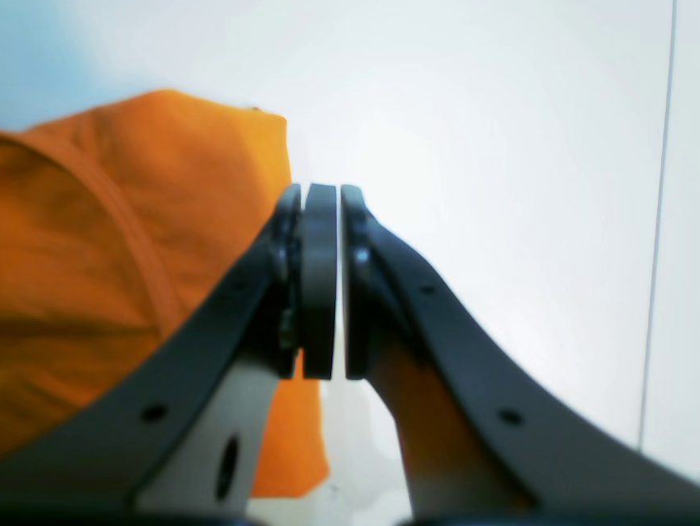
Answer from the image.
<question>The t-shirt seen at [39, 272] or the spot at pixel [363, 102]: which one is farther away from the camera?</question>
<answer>The spot at pixel [363, 102].</answer>
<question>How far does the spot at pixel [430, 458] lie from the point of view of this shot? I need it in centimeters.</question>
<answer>7.2 centimeters.</answer>
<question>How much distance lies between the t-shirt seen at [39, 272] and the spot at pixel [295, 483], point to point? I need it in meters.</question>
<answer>0.142 meters.</answer>
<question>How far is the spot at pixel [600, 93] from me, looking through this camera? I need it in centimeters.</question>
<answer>21.5 centimeters.</answer>
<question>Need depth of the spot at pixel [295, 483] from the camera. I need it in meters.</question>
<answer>0.201 meters.</answer>
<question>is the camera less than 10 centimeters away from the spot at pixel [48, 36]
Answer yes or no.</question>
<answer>No.</answer>
